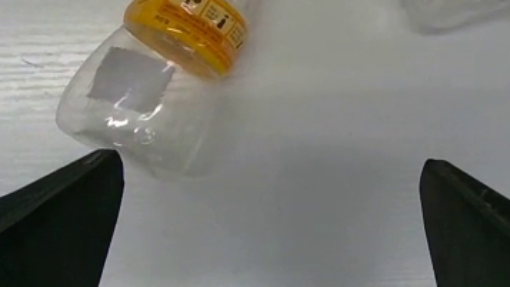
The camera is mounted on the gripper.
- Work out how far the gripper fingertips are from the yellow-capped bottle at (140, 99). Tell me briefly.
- The yellow-capped bottle at (140, 99) is located 0.161 meters from the end effector's fingertips.
